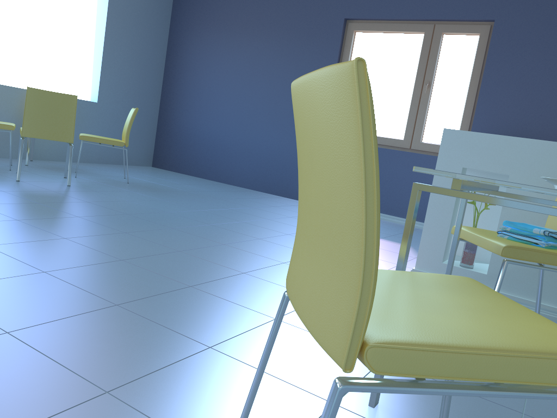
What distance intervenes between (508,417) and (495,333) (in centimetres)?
72

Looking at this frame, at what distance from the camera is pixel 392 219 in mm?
4831

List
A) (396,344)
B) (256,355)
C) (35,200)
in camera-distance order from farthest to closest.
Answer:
1. (35,200)
2. (256,355)
3. (396,344)

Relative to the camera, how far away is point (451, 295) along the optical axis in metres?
0.85

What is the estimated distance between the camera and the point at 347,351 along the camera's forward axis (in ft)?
1.92

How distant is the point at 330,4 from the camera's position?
5109 mm

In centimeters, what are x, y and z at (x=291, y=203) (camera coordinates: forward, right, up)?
(504, 14, 6)

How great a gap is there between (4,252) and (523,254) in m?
1.92

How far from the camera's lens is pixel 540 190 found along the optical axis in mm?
941

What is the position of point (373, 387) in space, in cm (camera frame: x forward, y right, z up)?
(60, 12, -22)

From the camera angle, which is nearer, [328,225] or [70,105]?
[328,225]

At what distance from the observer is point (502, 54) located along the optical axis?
168 inches

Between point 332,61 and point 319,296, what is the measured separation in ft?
15.7

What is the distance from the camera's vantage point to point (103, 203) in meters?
3.28

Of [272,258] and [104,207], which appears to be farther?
[104,207]

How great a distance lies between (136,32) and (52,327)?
17.4 ft

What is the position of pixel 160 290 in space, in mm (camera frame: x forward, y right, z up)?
(1752, -428, -295)

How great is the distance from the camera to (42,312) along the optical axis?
1.40 meters

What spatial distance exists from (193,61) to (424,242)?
4.53 metres

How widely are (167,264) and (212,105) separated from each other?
165 inches

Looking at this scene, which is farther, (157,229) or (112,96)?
(112,96)

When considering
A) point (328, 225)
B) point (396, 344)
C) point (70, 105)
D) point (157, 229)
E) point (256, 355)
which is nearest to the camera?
point (396, 344)

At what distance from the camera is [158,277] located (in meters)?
1.89
